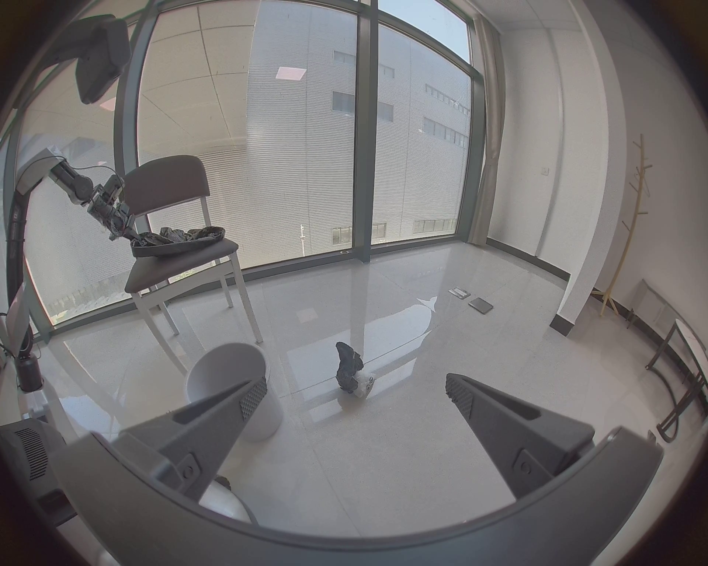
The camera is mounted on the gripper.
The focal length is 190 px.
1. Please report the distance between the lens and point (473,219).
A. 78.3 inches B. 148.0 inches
A.
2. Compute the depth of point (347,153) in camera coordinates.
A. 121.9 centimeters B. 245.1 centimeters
A.
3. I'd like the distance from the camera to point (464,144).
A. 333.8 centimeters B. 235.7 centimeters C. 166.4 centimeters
C.
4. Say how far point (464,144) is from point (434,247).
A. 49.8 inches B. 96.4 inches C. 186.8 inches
A.
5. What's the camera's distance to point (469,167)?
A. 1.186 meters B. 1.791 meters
B.
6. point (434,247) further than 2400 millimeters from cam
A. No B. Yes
A.
